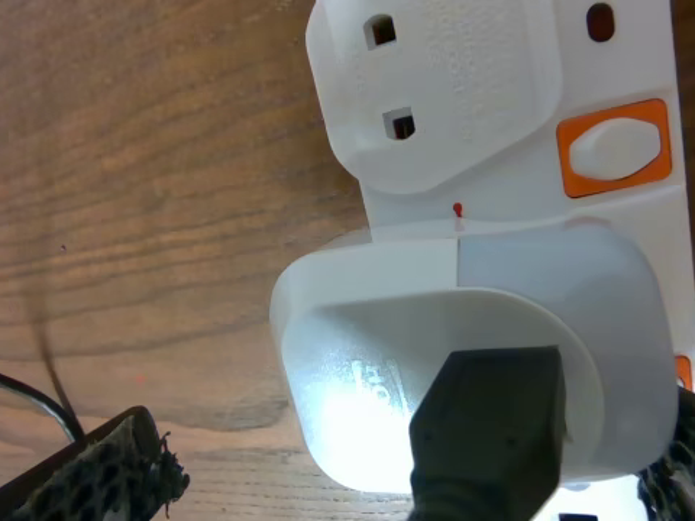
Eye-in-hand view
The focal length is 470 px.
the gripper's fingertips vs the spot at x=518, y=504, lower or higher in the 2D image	Higher
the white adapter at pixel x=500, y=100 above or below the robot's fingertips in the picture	Above
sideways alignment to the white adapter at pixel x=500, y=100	Right 24 mm
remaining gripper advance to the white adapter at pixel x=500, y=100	23 mm
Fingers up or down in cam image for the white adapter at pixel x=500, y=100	Up
